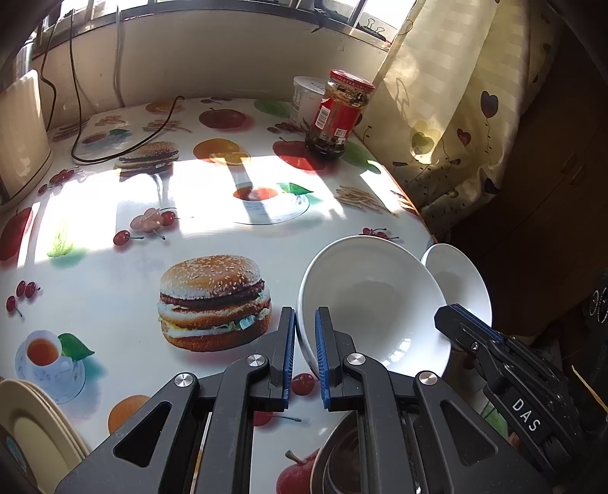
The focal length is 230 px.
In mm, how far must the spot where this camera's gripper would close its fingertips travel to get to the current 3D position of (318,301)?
14

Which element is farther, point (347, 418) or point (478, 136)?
point (478, 136)

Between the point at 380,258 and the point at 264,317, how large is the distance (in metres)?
0.101

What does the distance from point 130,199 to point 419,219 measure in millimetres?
386

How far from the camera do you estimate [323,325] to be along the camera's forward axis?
102 mm

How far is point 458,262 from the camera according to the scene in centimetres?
21.4

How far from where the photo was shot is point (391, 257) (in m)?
0.163

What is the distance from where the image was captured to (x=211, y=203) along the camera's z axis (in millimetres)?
228

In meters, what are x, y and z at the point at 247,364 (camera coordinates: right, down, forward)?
(-0.020, 0.039, 0.076)

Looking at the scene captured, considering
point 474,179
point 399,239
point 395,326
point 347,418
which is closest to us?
point 347,418

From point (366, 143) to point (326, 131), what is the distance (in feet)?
0.697

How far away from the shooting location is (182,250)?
0.624 feet

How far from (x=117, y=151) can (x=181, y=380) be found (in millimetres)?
332

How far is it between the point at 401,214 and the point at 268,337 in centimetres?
28.5

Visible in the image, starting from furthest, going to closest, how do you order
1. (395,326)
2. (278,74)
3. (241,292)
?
(278,74), (241,292), (395,326)

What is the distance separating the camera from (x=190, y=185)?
23.2cm

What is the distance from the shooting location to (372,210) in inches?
11.78

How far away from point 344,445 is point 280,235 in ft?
0.658

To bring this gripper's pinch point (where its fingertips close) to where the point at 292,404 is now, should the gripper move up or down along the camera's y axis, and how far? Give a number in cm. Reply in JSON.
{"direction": "down", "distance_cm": 7.8}

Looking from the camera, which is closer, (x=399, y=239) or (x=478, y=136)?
(x=399, y=239)

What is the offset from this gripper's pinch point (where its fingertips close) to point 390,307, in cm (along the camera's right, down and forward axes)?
(6.4, 0.4, 2.9)

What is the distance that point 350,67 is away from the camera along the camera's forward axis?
40.9 centimetres

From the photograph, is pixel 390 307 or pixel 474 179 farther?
pixel 474 179

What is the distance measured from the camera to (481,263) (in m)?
0.738

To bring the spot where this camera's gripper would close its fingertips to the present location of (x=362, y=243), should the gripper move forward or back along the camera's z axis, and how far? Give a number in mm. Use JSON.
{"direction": "forward", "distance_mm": 28}

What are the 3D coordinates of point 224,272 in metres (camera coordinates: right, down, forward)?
(-0.067, 0.015, 0.193)

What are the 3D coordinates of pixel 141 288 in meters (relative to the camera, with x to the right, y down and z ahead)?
(-0.133, 0.028, 0.159)
